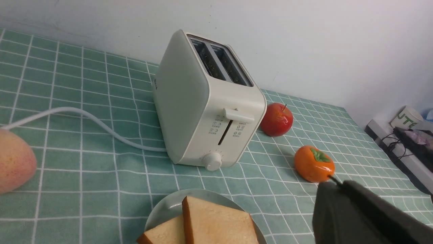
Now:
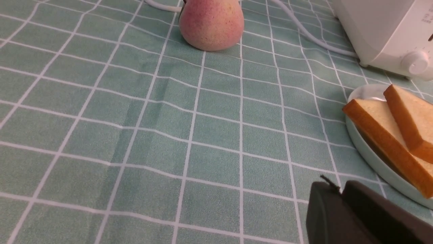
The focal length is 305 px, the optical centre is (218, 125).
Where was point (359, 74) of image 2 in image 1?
[170, 173]
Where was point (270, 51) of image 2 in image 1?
[77, 168]
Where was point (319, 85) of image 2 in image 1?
[126, 202]
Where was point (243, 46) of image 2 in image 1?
[45, 170]
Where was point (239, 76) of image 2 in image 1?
[34, 218]
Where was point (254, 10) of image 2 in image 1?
[66, 115]
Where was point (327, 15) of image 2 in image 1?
[148, 101]
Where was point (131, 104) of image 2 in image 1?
out of view
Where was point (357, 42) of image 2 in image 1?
[166, 143]
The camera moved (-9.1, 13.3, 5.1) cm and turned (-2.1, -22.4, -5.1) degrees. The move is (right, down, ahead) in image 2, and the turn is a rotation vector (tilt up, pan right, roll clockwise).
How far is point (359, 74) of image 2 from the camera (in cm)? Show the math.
Same point in image 1: (170, 173)
Lens distortion: small
With the camera's turn undone = (170, 173) rotated by (2.1, 22.4, 5.1) degrees = (287, 163)
Disparity in y = 163 − 74 = 89 px
Pixels from centre = 163 − 125 = 38 px
Depth = (focal length × move down − pixels from centre × move ahead) / disparity = (305 × 13.3 − 38 × 5.1) / 89 = (4056.5 − 193.8) / 89 = 3862.7 / 89 = 43.4 cm
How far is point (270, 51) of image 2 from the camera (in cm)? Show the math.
Same point in image 1: (77, 168)
Lens distortion: small
With the camera's turn undone = (77, 168) rotated by (2.1, 22.4, 5.1) degrees = (203, 147)
Disparity in y = 147 − 51 = 96 px
Pixels from centre = 147 − 125 = 22 px
Depth = (focal length × move down − pixels from centre × move ahead) / disparity = (305 × 13.3 − 22 × 5.1) / 96 = (4056.5 − 112.2) / 96 = 3944.3 / 96 = 41.1 cm
